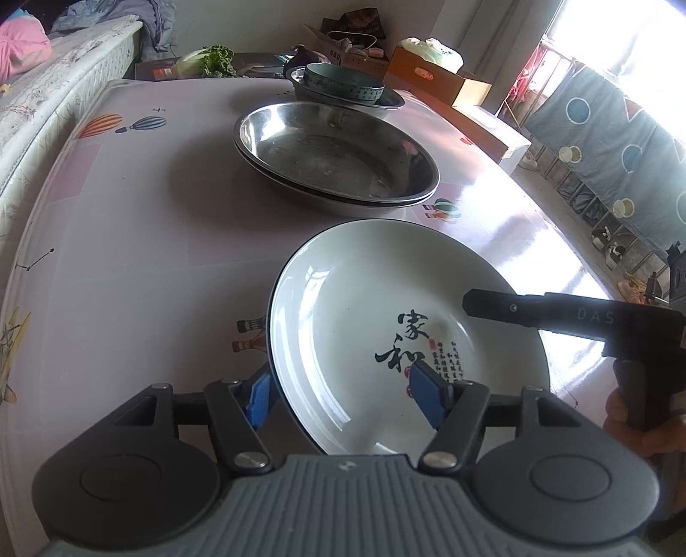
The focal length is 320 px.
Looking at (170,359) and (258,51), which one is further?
(258,51)

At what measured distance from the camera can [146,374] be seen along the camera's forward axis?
143 mm

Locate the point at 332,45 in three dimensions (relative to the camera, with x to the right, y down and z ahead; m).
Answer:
(-0.063, -1.314, 1.336)

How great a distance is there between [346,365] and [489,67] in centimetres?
167.2

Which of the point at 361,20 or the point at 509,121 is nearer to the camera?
the point at 361,20

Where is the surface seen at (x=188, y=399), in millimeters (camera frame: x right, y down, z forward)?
(-48, 33, 85)

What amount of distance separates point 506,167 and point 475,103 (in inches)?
12.28

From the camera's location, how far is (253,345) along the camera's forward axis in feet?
0.567

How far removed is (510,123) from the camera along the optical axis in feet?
6.963

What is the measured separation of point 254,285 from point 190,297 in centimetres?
4.1

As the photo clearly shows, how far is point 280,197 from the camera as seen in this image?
25.2cm

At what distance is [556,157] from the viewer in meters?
1.931

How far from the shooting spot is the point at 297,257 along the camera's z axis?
0.170 m

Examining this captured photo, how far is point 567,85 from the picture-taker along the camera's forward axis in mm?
1553

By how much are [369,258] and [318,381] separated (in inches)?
3.45

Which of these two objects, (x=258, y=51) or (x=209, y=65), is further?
(x=258, y=51)

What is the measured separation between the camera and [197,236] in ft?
0.674
